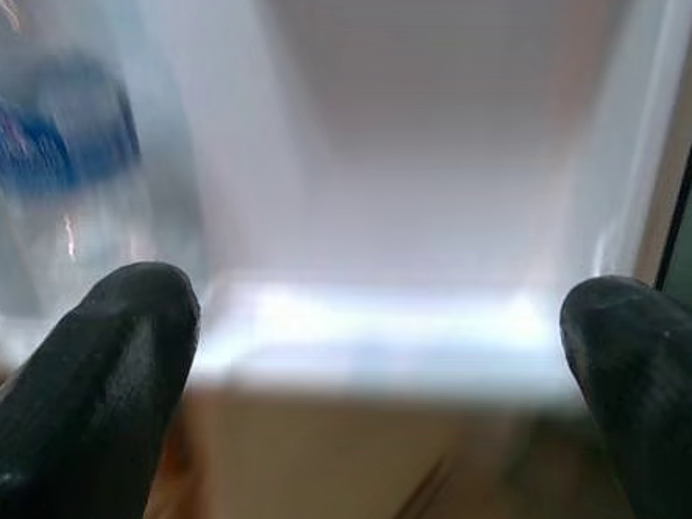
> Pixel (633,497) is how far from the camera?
~8.5 cm.
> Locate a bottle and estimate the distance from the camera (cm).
(52,150), 24.6 cm
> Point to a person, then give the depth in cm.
Not in this picture.
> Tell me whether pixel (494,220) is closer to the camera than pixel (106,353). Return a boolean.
False
